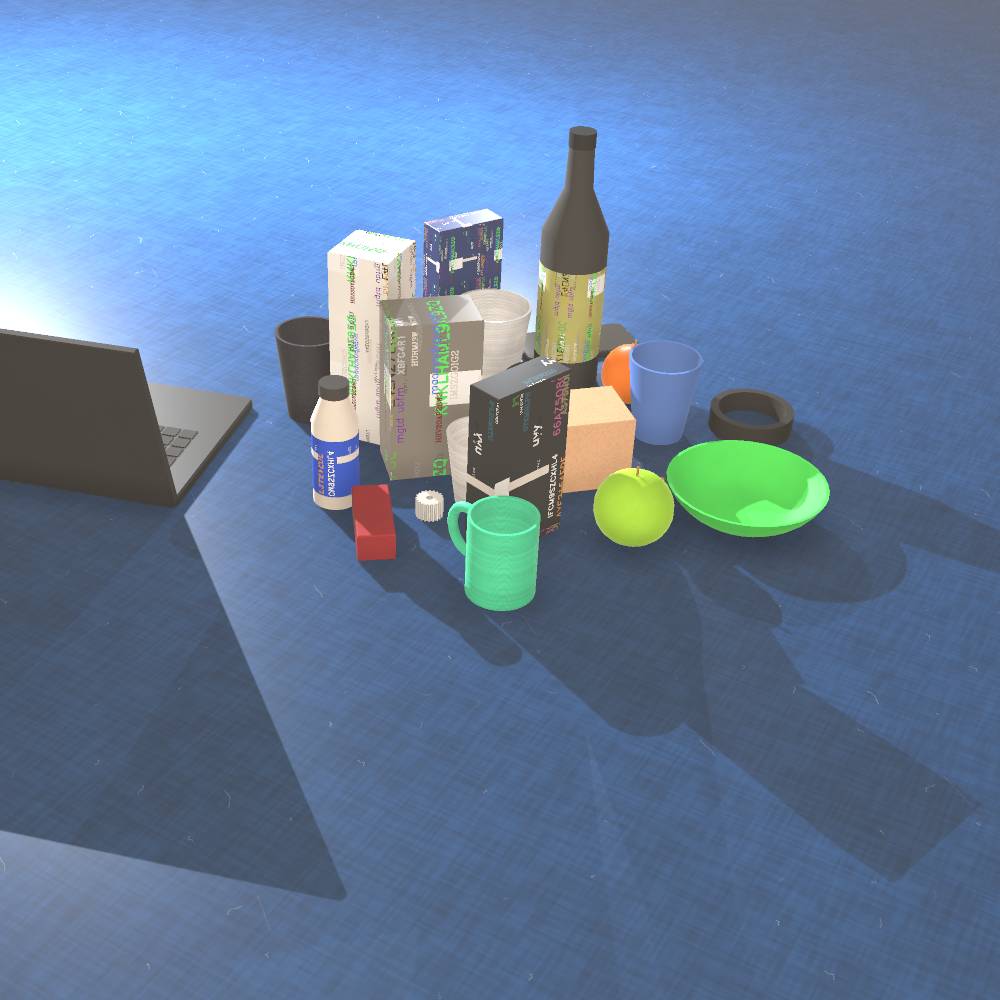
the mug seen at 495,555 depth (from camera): 1.29 meters.
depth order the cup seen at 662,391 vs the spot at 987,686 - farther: The cup seen at 662,391.
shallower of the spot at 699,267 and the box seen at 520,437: The box seen at 520,437.
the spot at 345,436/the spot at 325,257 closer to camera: The spot at 345,436.
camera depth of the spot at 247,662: 1.25 meters.
